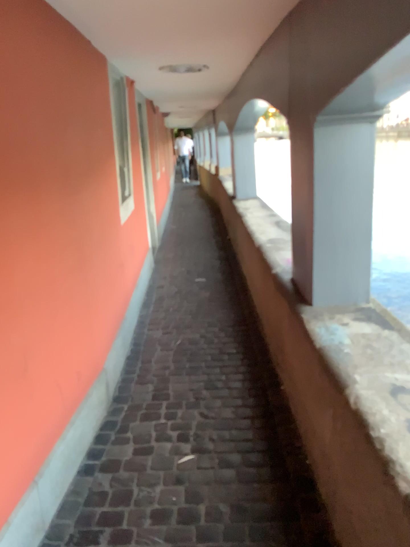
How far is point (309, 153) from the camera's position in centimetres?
199

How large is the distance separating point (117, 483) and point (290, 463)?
0.76 metres

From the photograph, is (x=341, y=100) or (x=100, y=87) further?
(x=100, y=87)

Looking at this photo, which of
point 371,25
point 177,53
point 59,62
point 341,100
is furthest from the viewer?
point 177,53

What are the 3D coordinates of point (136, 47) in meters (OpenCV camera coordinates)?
(-0.39, -1.29, 2.60)

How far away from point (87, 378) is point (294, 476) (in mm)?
1065

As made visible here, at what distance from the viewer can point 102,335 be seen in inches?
100

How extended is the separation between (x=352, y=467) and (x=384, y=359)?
0.41 meters

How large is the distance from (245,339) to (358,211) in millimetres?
1498

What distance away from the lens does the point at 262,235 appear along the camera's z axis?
3.99 m

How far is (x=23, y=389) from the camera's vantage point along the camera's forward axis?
1574 mm

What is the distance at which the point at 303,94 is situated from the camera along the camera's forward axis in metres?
1.94

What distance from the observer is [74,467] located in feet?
6.47

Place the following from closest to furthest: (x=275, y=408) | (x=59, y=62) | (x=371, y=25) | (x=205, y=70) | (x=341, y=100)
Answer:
1. (x=371, y=25)
2. (x=341, y=100)
3. (x=59, y=62)
4. (x=275, y=408)
5. (x=205, y=70)

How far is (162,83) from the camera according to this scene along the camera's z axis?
166 inches

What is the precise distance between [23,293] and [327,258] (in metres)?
1.35

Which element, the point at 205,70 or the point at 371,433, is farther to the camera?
the point at 205,70

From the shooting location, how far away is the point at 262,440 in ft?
6.98

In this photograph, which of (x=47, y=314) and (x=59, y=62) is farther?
(x=59, y=62)

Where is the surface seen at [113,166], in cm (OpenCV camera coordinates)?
(-62, -68, 303)

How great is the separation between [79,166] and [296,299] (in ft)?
4.07

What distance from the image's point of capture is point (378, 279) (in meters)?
2.10

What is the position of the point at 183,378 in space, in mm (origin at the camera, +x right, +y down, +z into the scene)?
(-125, 676, 2721)
